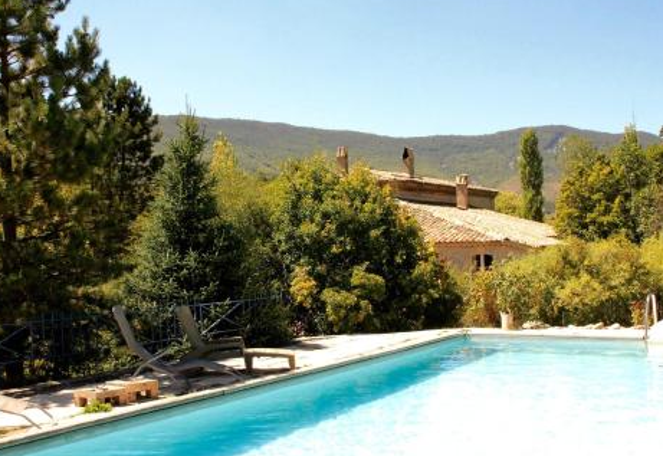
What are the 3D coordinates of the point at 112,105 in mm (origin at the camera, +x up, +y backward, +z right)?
(3751, -21954, -6709)

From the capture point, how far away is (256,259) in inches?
633

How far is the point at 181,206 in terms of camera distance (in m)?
14.4

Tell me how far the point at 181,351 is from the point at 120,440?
16.3 ft

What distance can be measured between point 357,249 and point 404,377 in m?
5.52

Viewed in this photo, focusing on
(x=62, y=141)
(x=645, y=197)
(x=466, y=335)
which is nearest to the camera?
(x=62, y=141)

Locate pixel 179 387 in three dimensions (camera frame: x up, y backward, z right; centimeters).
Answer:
(-243, -1092, -232)

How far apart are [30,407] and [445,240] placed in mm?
21215

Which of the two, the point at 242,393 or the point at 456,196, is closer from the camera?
the point at 242,393

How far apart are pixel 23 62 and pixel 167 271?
4790 mm

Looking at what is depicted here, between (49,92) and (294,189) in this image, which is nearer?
(49,92)

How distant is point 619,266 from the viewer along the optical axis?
61.5 feet

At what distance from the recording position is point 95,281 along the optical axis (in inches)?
466

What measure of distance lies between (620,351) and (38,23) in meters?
13.6

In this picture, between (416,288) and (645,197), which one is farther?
(645,197)

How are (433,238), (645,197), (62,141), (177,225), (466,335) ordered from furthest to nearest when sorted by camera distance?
(645,197)
(433,238)
(466,335)
(177,225)
(62,141)

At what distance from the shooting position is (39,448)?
781 centimetres

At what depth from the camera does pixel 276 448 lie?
896 cm

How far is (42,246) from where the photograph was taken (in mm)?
11035

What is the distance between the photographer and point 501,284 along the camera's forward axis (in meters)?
19.8

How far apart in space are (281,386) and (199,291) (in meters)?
3.55

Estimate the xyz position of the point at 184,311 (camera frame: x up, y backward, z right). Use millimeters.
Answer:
(-1376, -11825, -2420)

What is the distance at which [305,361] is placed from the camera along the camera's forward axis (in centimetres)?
1337
